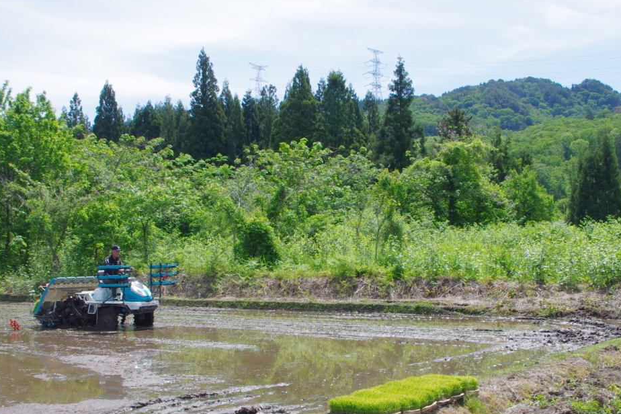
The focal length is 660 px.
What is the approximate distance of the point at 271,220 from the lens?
104 ft

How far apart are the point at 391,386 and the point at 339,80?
171 feet

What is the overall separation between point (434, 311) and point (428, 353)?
20.8 ft

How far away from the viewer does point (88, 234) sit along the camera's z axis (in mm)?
30693

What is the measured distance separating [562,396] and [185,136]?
51.7 m

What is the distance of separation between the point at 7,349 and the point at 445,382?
10.4m

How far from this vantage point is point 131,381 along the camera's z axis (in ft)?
35.2

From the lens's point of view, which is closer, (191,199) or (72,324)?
(72,324)

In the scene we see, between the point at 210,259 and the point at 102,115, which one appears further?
the point at 102,115

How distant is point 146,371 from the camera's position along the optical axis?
37.9ft

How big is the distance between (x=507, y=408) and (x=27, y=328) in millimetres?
14276

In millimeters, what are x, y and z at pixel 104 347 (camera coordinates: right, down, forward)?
(-4487, 3076, 14250)

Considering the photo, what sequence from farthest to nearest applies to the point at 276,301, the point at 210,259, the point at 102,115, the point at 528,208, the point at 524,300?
the point at 102,115, the point at 528,208, the point at 210,259, the point at 276,301, the point at 524,300

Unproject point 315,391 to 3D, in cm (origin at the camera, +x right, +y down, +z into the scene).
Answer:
(8, 275, 961)

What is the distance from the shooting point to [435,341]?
44.7 ft

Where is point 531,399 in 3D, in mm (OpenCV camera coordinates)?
(2783, 2425, 8080)

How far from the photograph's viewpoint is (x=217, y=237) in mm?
30320

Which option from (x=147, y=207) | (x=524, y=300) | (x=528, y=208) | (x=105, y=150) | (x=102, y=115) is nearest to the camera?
(x=524, y=300)

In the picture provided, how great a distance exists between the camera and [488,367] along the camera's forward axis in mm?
10738

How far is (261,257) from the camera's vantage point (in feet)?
89.4

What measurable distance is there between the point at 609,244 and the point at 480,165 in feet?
65.2

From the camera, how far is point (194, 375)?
1108cm

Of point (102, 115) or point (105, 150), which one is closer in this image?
point (105, 150)
